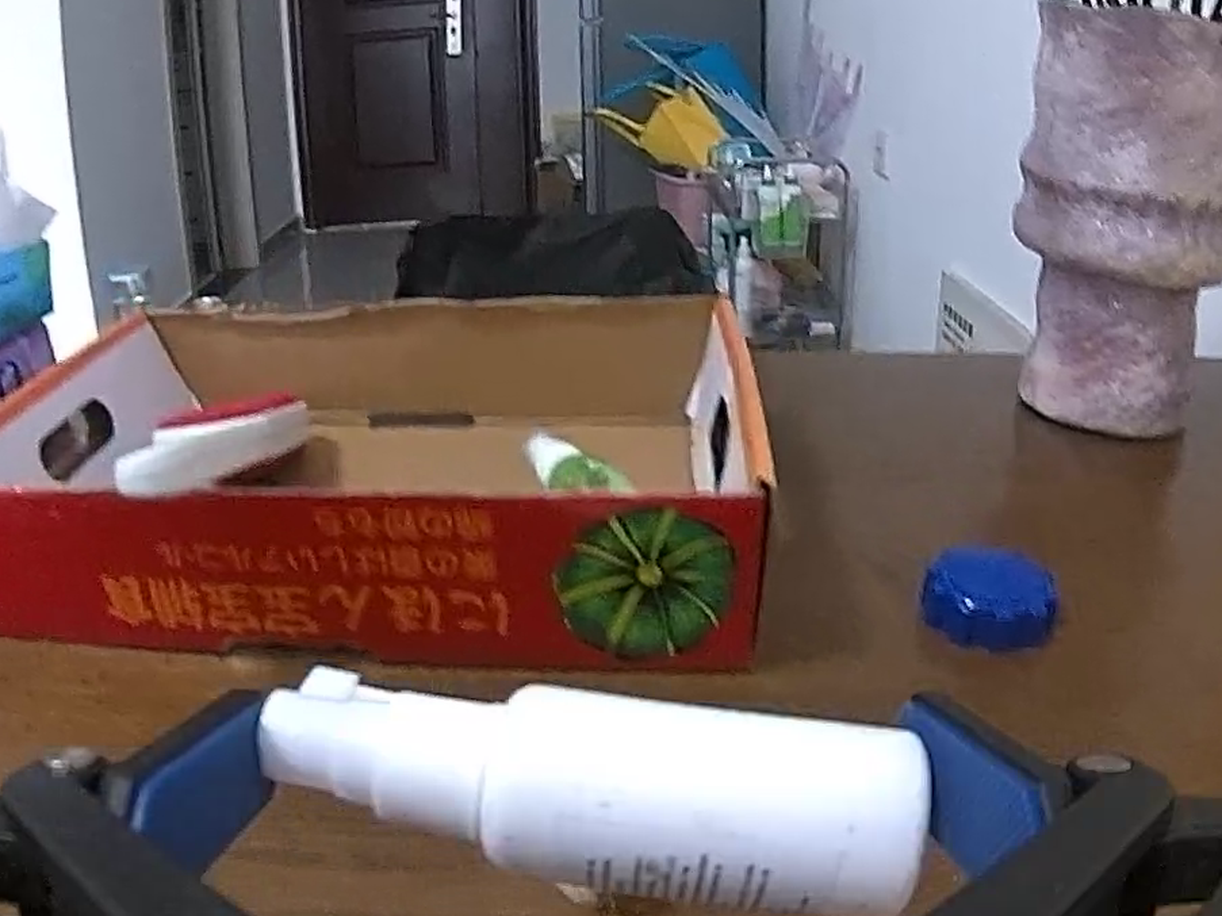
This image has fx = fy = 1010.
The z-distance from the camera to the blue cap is 35 cm.
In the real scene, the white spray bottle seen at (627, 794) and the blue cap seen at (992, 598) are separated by 28 cm, point to point.
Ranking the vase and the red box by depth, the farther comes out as the vase.
